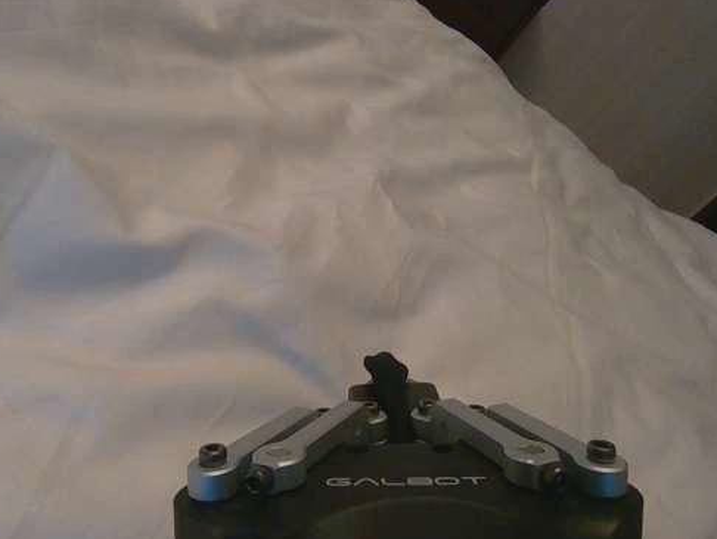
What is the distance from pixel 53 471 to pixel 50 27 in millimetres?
195

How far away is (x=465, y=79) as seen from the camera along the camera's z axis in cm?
91.3

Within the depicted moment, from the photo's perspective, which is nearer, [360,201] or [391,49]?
[360,201]

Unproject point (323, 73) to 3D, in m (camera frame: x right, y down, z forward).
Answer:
(-0.031, -0.177, 0.522)

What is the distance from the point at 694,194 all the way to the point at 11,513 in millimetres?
3799

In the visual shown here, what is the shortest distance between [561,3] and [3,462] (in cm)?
339.4

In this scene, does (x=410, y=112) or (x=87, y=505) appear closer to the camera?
(x=87, y=505)

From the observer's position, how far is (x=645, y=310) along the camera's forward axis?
1.993ft

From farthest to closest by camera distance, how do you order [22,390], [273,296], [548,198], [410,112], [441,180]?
[548,198] > [410,112] > [441,180] > [273,296] > [22,390]

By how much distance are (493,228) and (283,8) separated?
0.27 meters

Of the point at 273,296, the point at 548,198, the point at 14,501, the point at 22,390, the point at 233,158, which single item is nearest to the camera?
the point at 14,501

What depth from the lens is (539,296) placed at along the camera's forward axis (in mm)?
425

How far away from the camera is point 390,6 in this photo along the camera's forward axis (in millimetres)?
1120

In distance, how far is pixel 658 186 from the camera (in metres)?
3.34

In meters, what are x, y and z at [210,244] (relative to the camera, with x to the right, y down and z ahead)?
(-0.061, -0.010, 0.240)

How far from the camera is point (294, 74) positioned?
1.585 feet

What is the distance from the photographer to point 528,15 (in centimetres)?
263.3

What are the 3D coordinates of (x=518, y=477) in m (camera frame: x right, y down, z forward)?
(0.033, 0.043, 0.122)

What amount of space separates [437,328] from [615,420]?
15.3 cm

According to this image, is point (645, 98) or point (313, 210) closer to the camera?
point (313, 210)

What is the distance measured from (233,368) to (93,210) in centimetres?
7.8

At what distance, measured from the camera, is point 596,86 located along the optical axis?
315.5 centimetres

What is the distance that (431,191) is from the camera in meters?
0.47
